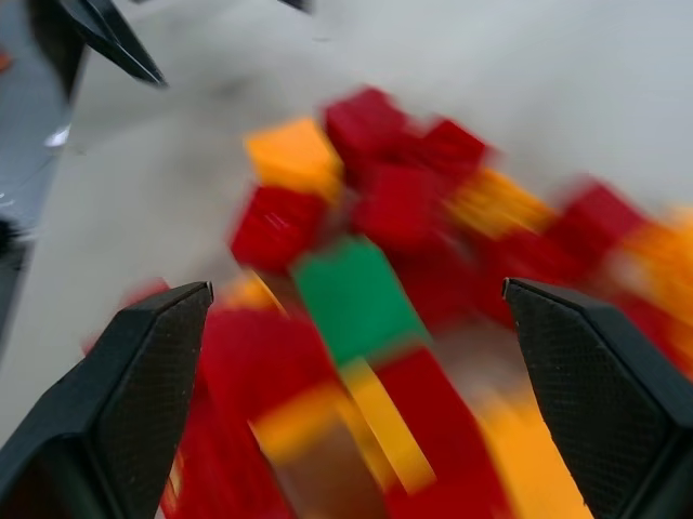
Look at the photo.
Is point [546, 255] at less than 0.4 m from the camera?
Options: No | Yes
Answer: Yes
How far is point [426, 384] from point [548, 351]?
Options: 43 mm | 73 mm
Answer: 43 mm
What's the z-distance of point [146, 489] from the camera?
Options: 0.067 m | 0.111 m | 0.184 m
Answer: 0.067 m
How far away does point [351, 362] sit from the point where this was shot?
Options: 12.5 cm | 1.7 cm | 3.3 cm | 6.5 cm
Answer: 12.5 cm
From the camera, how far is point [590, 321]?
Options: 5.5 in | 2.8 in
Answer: 2.8 in
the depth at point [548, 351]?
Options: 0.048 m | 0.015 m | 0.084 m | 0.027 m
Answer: 0.084 m
